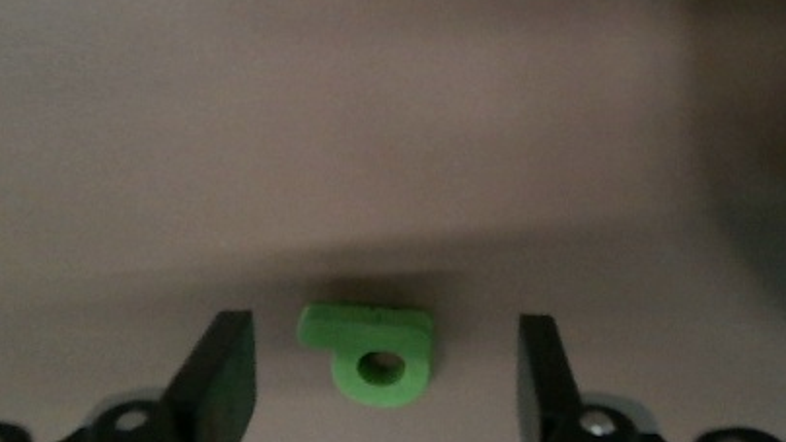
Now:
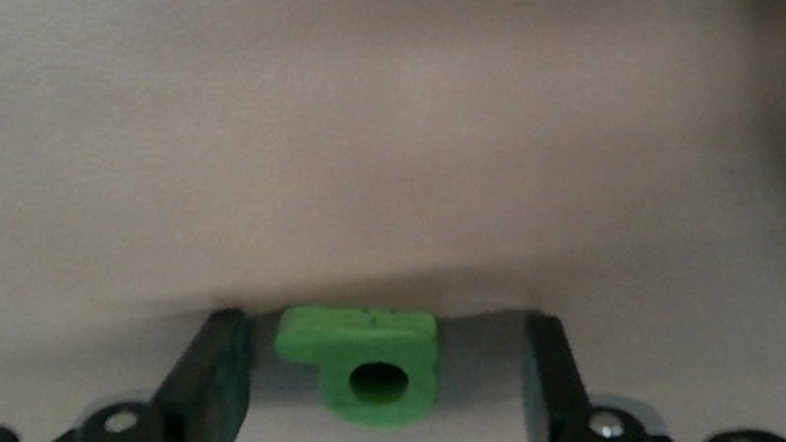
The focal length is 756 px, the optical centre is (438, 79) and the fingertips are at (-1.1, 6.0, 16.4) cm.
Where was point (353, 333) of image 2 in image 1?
[361, 327]
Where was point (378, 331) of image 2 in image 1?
[382, 326]
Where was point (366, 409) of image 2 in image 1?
[370, 390]
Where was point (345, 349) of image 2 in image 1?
[353, 340]
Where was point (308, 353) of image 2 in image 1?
[321, 343]
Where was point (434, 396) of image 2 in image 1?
[427, 379]
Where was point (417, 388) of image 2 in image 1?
[413, 373]
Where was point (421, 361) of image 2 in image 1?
[418, 351]
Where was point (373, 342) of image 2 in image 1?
[378, 335]
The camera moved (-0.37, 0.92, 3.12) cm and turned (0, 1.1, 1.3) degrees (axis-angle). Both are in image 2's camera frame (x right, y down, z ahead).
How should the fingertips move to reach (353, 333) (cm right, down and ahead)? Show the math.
Same point in image 1: (361, 327)
Lens distortion: small
Corrected for the turn = (361, 327) rotated by (0, -1.1, -1.3) degrees = (352, 329)
Parallax in y = 329 - 333 = -4 px, too small to triangulate
Depth ~ 14.6 cm
Right of the camera = (x - centre x) * depth / focal length = (353 - 438) * 14.6 / 756 = -1.6 cm
Down from the camera = (y - centre y) * depth / focal length = (333 - 79) * 14.6 / 756 = 4.9 cm
Offset = (right, down, depth) - fingertips = (-1.6, 4.9, 14.6) - (-1.1, 6.0, 16.4) = (-0.5, -1.1, -1.8) cm
Would the fingertips close on that exact spot? maybe
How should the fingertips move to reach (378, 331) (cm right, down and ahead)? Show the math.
Same point in image 1: (382, 326)
Lens distortion: small
Corrected for the turn = (382, 326) rotated by (0, -1.1, -1.3) degrees = (373, 328)
Parallax in x = 373 - 378 = -5 px, too small to triangulate
Depth ~ 14.6 cm
Right of the camera = (x - centre x) * depth / focal length = (378 - 438) * 14.6 / 756 = -1.2 cm
Down from the camera = (y - centre y) * depth / focal length = (331 - 79) * 14.6 / 756 = 4.9 cm
Offset = (right, down, depth) - fingertips = (-1.2, 4.9, 14.6) - (-1.1, 6.0, 16.4) = (-0.1, -1.1, -1.8) cm
Would the fingertips close on that exact spot? maybe
